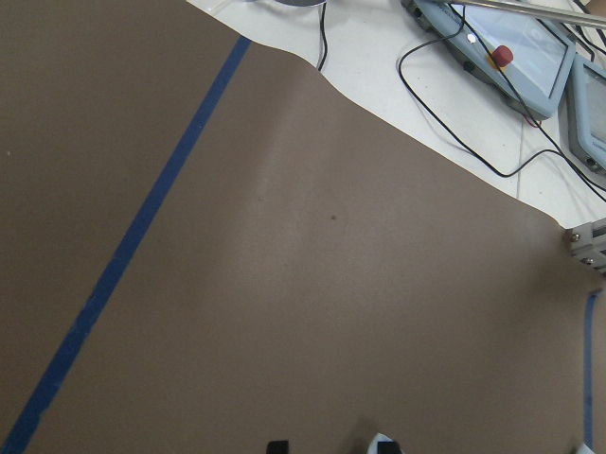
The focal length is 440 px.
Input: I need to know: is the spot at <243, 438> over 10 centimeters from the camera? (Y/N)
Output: Y
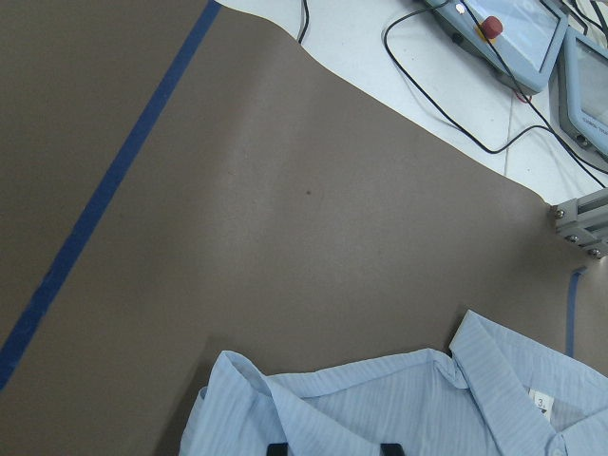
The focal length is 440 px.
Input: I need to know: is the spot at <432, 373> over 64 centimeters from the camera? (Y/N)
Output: N
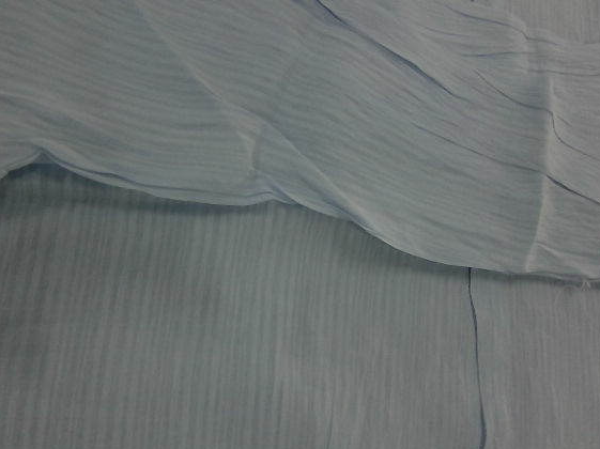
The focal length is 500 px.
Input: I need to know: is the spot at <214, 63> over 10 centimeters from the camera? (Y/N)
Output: Y
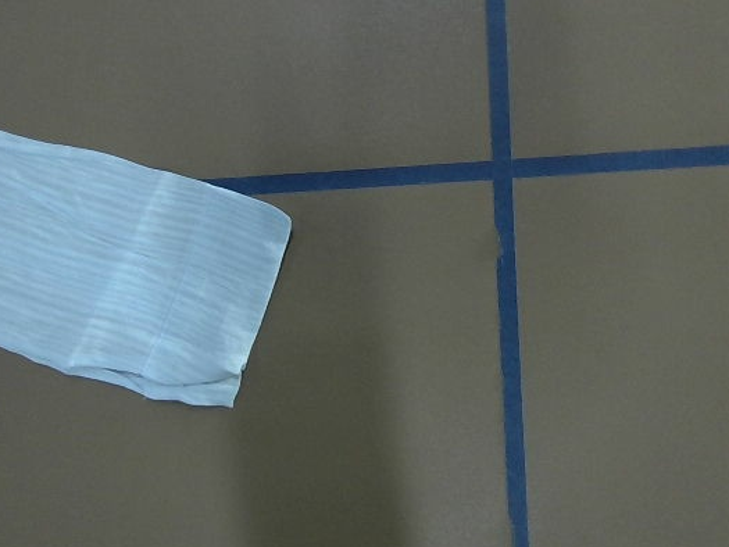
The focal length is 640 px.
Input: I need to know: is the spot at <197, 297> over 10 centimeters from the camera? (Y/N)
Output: Y
